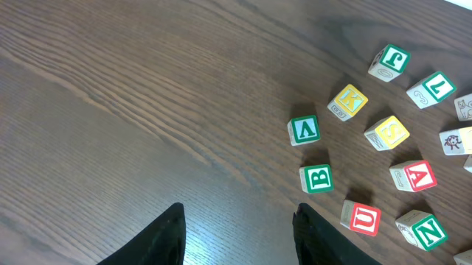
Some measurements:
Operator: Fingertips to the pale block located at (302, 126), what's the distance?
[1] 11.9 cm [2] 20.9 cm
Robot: 2
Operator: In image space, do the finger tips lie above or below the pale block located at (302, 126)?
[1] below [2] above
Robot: 1
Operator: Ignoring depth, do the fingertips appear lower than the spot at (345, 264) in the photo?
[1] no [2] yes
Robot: 1
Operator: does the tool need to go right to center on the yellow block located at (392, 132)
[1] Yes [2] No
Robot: 1
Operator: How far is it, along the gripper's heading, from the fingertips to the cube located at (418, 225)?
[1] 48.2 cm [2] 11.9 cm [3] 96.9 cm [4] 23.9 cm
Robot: 2
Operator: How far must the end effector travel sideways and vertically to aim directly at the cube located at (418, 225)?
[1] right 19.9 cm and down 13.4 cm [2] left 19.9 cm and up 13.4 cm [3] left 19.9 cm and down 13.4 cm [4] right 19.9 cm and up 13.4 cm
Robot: 1
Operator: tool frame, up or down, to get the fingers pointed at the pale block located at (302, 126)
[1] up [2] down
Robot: 2
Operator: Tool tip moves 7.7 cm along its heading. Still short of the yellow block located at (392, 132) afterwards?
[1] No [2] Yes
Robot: 2
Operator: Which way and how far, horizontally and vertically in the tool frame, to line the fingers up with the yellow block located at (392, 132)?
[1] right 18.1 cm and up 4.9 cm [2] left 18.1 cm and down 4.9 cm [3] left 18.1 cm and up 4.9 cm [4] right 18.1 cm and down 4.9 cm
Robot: 4
